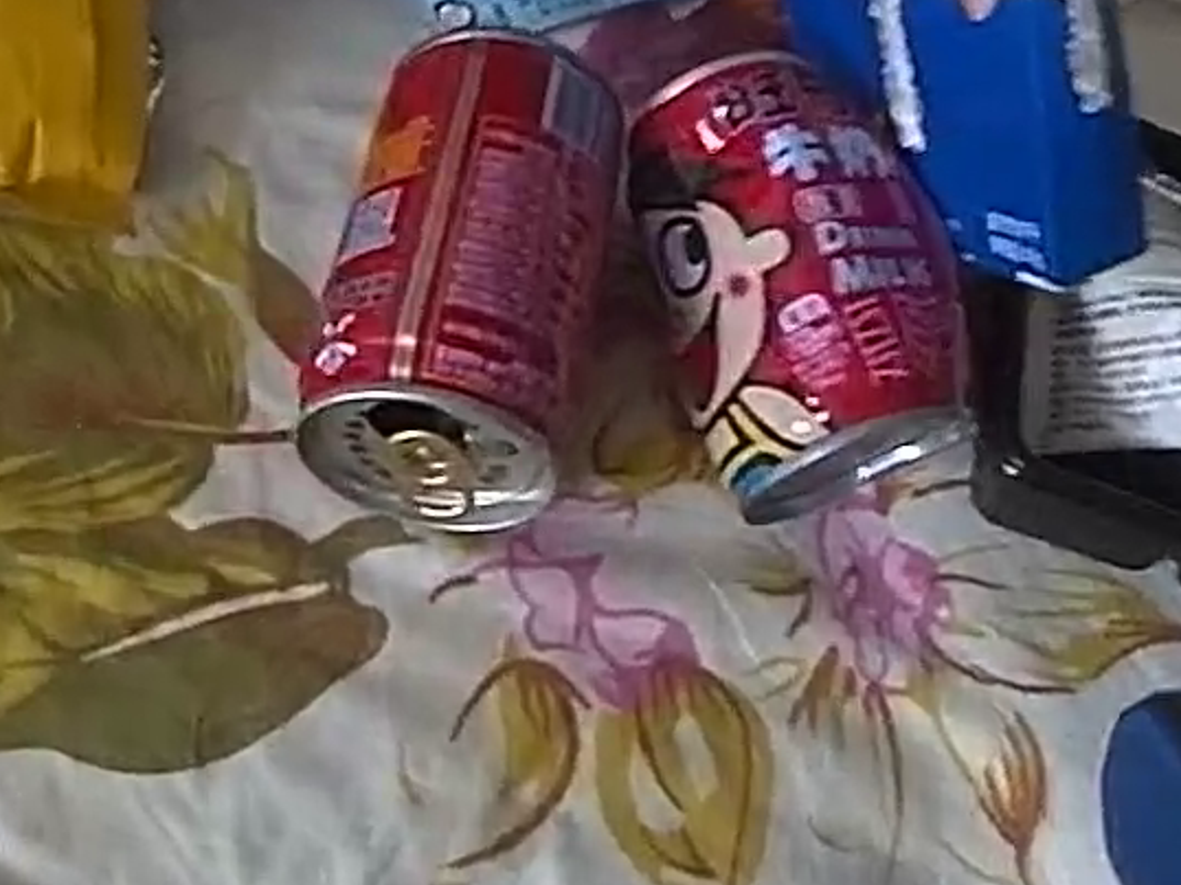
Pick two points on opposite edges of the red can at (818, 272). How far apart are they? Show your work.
True size: about 5.7 cm
Edge pixels: (668, 309), (945, 242)
Size in pixels = sqrt((945 - 668)^2 + (309 - 242)^2) = 285 px
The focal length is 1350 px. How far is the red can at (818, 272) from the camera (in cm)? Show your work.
Distance = focal length * true size / size in pixels = 1350 * 5.7 / 285 = 27.0 cm
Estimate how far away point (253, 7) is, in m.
0.32
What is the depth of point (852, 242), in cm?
25.0
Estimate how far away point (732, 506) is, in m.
0.28
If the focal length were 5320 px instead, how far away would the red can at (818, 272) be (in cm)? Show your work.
Distance = focal length * true size / size in pixels = 5320 * 5.7 / 285 = 106.4 cm
